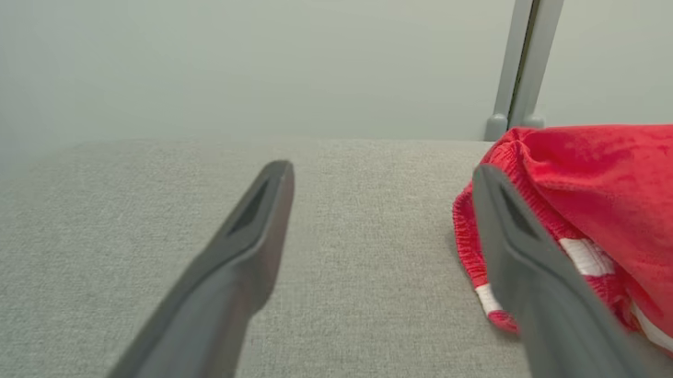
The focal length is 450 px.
What is the true 3D distance from point (281, 190) to point (98, 19)?
1. 80.0 cm
2. 115.4 cm
-> 1
What is the true 3D distance from point (349, 326) to point (264, 333)?
1. 3.0 cm
2. 4.7 cm
-> 2
What is the true 3D distance from point (46, 200) to point (215, 188)?
1. 4.8 cm
2. 9.6 cm
3. 6.8 cm
4. 13.6 cm
-> 4
